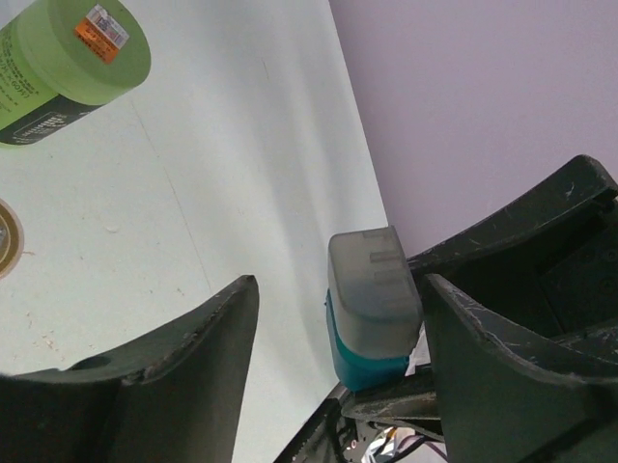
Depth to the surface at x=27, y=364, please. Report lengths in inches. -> approx. 9.7 inches
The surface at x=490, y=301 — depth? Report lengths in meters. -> approx. 0.188 meters
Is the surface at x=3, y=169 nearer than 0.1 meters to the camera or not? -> no
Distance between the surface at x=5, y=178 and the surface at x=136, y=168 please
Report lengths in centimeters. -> approx. 8.8 centimeters
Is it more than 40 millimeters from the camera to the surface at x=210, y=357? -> yes
